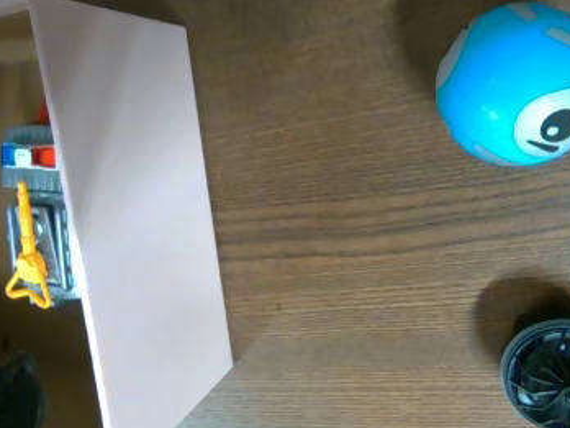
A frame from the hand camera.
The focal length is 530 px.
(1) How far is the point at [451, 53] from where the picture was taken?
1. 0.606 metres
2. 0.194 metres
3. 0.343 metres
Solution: 2. 0.194 metres
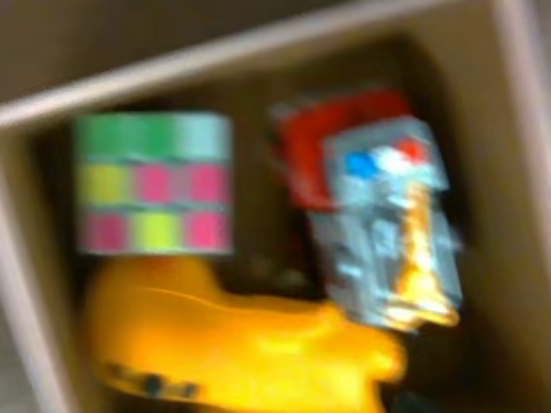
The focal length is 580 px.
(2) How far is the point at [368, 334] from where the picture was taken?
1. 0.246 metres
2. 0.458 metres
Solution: 1. 0.246 metres
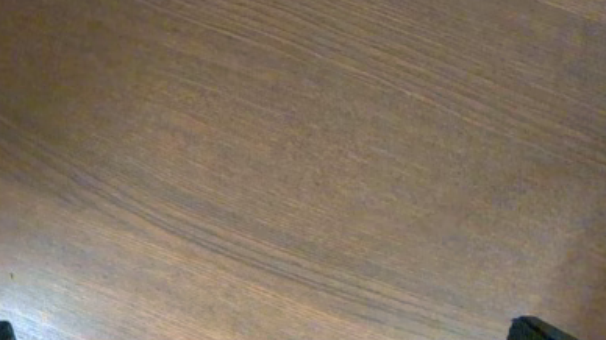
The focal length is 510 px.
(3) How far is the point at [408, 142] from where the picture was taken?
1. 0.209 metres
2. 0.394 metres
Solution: 2. 0.394 metres
